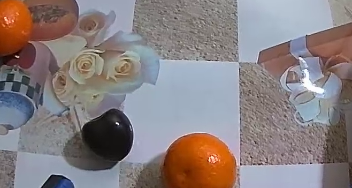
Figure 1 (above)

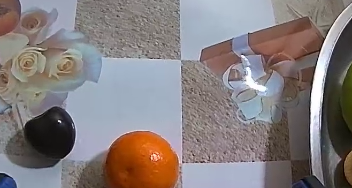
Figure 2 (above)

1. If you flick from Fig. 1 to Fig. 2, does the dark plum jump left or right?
left
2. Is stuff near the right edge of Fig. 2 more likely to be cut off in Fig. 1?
yes
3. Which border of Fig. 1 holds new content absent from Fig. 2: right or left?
left
